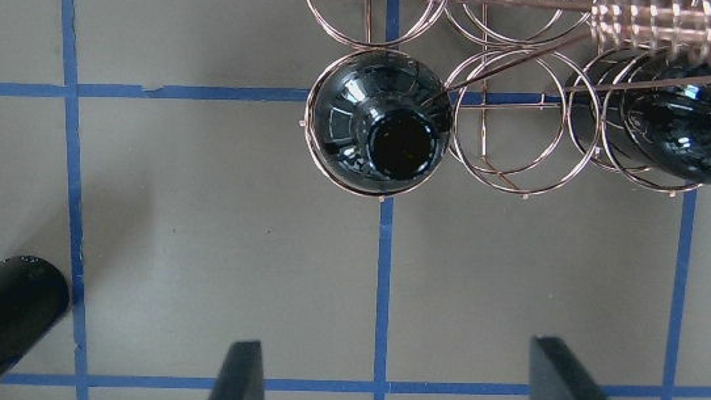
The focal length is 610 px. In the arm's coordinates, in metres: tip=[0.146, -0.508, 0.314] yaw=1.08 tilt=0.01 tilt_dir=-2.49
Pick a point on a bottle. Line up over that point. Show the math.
Bottle: pixel (379, 116)
Spot straight below the gripper: (368, 179)
Gap right in the picture ≈ -0.001 m
Gap up in the picture ≈ 0.063 m
Picture right, in the arm's axes = (cos(yaw), sin(yaw)) = (cos(1.08), sin(1.08)) = (0.471, 0.882)
Picture up, in the arm's axes = (-sin(yaw), cos(yaw)) = (-0.882, 0.471)
Move = gap right * picture right + gap up * picture up = -0.001 * (0.471, 0.882) + 0.063 * (-0.882, 0.471) = (-0.056, 0.029) m
New position = tip + move = (0.146, -0.508) + (-0.056, 0.029) = (0.090, -0.479) m
Distance to move = sqrt((-0.056)^2 + 0.029^2) = 0.063 m
Lined up before the move (within 0.02 m)? 0.063 >= 0.02, so no
